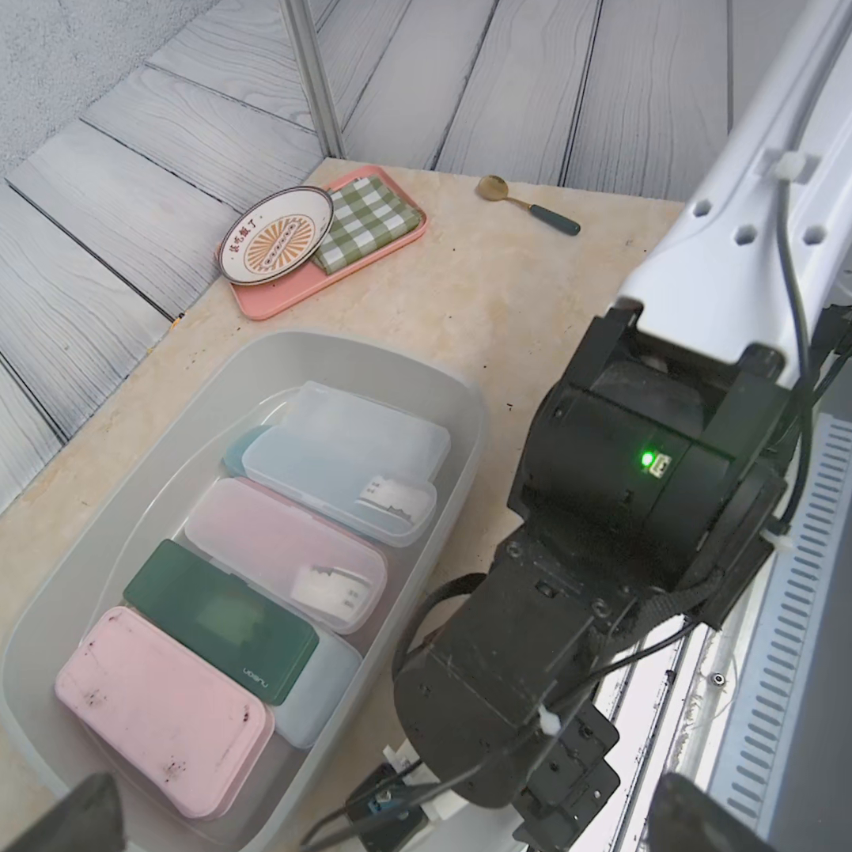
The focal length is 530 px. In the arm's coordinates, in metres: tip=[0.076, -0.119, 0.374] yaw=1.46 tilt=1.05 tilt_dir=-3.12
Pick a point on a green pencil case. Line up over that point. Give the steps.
Green pencil case: at (224, 622)
Going straight down, the gripper lands at: (474, 829)
Offset right in the picture ≈ -0.197 m
Offset up in the picture ≈ 0.144 m
Picture right, in the arm's axes = (cos(yaw), sin(yaw)) = (cos(1.46), sin(1.46)) = (0.111, 0.994)
Picture up, in the arm's axes = (-sin(yaw), cos(yaw)) = (-0.994, 0.111)
Move = offset right × picture right + offset up × picture up = -0.197 × (0.111, 0.994) + 0.144 × (-0.994, 0.111) = (-0.165, -0.180) m
Goal = tip + move = (0.076, -0.119) + (-0.165, -0.180) = (-0.089, -0.299) m
Length of the move = √((-0.165)² + (-0.180)²) = 0.244 m
Already lined up (within 0.02 m)? 0.244 ≥ 0.02, so no
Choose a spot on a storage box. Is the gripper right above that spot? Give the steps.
Storage box: at (463, 396)
Going straight down, the gripper lands at: (474, 829)
Offset right in the picture ≈ 0.030 m (measured parallel to the ground, though from here the point appears left of the landing spot)
Offset up in the picture ≈ 0.333 m
Picture right, in the arm's axes = (cos(yaw), sin(yaw)) = (cos(1.46), sin(1.46)) = (0.111, 0.994)
Picture up, in the arm's axes = (-sin(yaw), cos(yaw)) = (-0.994, 0.111)
Move = offset right × picture right + offset up × picture up = 0.030 × (0.111, 0.994) + 0.333 × (-0.994, 0.111) = (-0.328, 0.067) m
Goal = tip + move = (0.076, -0.119) + (-0.328, 0.067) = (-0.252, -0.052) m
Length of the move = √((-0.328)² + 0.067²) = 0.335 m
Lined up (within 0.02 m)? 0.335 ≥ 0.02, so no
